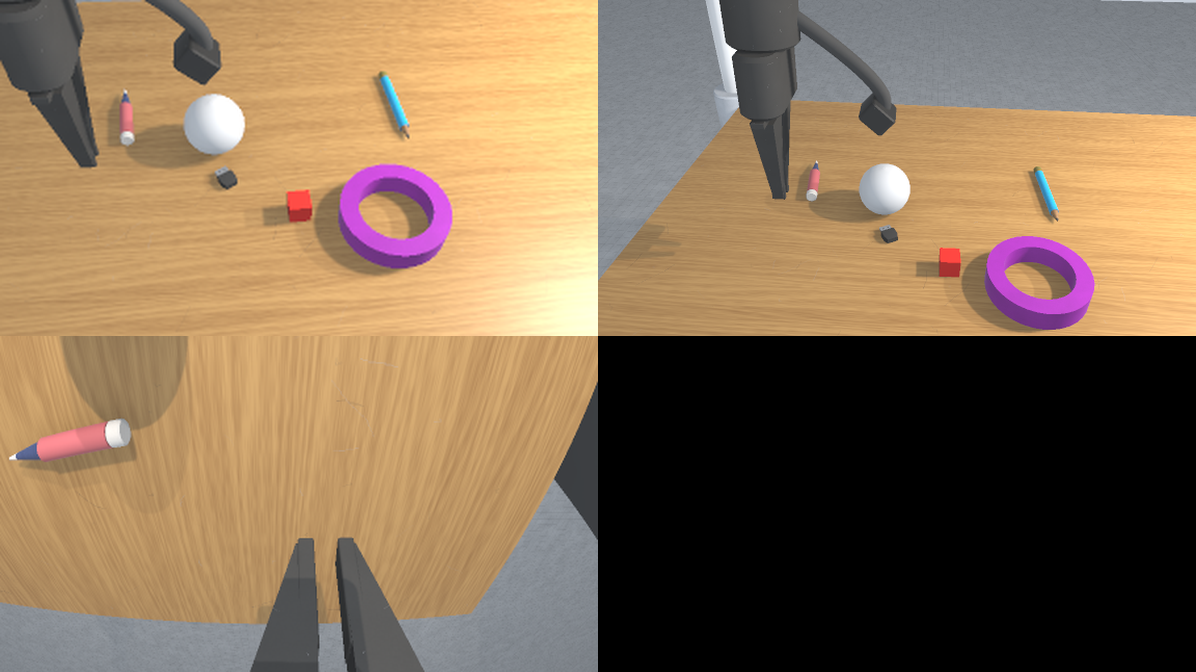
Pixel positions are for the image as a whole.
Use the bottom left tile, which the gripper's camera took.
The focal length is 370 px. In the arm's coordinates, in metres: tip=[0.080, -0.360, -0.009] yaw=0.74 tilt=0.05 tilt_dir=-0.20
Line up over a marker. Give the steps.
Marker: at (78, 441)
Where the gripper would land: (309, 426)
Offset right in the picture ≈ -0.126 m
Offset up in the picture ≈ 0.007 m, ignoring height (the point only appears below the landing spot because of the viewpoint)
Picture right, in the arm's axes = (cos(yaw), sin(yaw)) = (cos(0.74), sin(0.74)) = (0.738, 0.674)
Picture up, in the arm's axes = (-sin(yaw), cos(yaw)) = (-0.674, 0.738)
Move = offset right × picture right + offset up × picture up = -0.126 × (0.738, 0.674) + 0.007 × (-0.674, 0.738) = (-0.098, -0.080) m
Target = tip + move = (0.080, -0.360) + (-0.098, -0.080) = (-0.018, -0.440) m
Distance to move = √((-0.098)² + (-0.080)²) = 0.127 m
Lined up before moving (within 0.02 m)? 0.127 ≥ 0.02, so no
